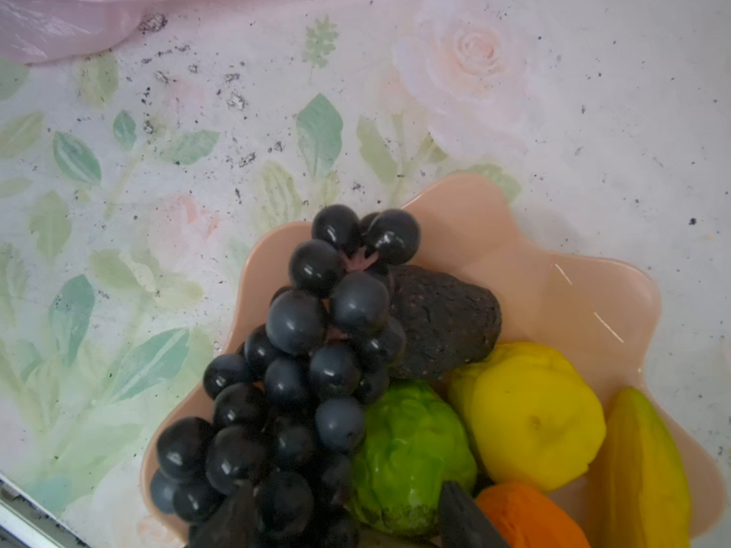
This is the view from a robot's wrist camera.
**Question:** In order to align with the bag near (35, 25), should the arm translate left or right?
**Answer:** left

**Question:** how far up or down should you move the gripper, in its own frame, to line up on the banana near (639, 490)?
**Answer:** You'd move 4.6 cm down.

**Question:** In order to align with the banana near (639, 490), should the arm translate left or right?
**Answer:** right

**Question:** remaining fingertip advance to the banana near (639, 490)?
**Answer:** Around 3.6 cm forward.

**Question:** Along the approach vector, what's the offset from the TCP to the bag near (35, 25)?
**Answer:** Estimated 19.8 cm.

